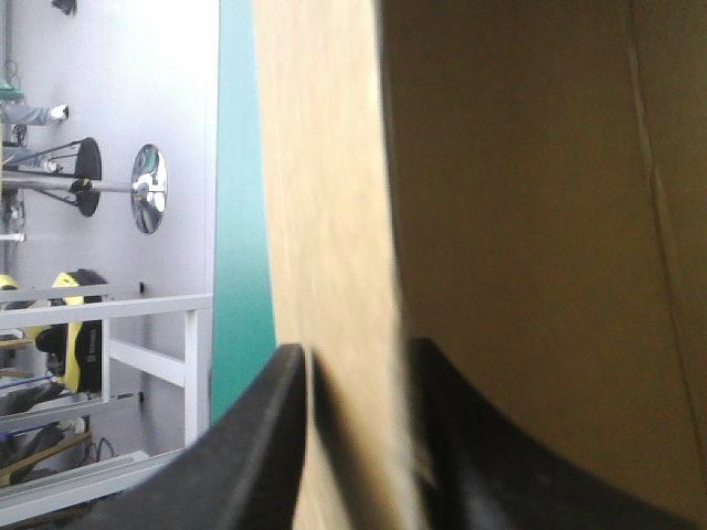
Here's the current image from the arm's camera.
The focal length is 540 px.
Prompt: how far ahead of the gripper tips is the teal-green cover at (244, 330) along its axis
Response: 34.4 cm

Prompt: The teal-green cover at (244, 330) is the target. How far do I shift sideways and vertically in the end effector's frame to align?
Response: 9.5 cm to the left, 18.9 cm down

